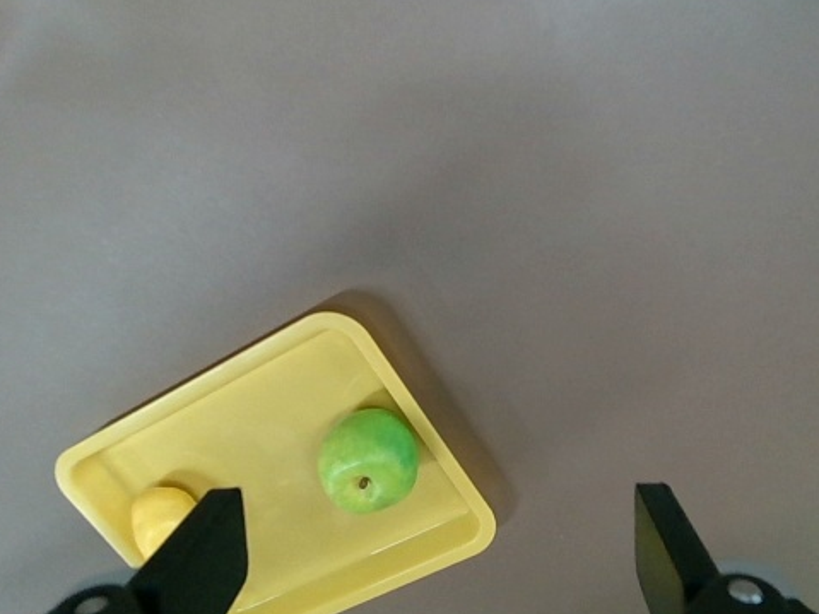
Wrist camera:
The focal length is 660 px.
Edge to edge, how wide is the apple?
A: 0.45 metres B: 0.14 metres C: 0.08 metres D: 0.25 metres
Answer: C
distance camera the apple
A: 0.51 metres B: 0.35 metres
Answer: A
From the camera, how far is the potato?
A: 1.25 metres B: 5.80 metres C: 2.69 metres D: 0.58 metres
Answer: D
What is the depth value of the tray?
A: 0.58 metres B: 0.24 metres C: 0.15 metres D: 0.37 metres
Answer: A
